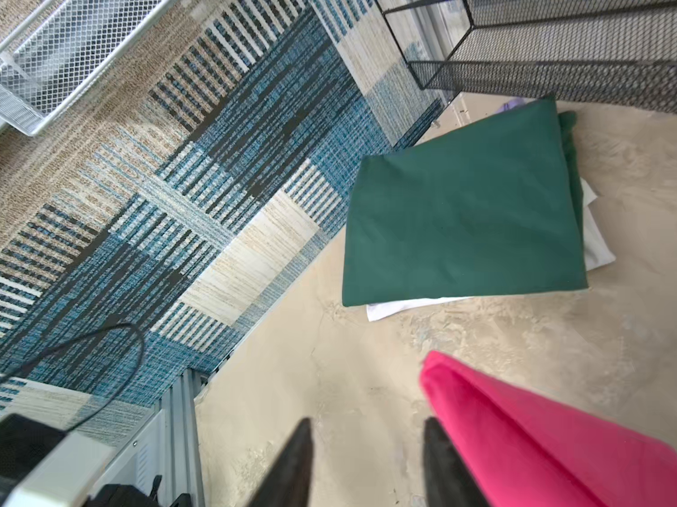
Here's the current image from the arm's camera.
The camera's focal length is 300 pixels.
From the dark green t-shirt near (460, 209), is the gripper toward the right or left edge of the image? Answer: left
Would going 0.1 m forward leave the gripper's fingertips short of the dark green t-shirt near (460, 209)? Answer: yes
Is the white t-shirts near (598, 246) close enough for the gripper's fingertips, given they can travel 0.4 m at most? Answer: yes
